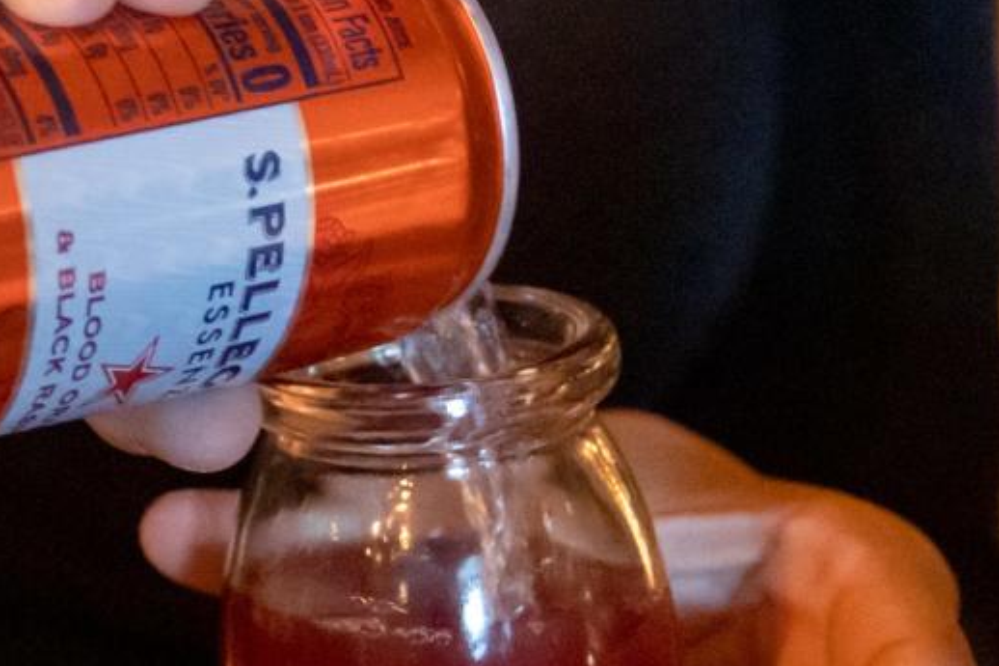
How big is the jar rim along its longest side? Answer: 4.9cm or so.
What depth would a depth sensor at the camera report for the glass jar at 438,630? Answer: 42.2cm.
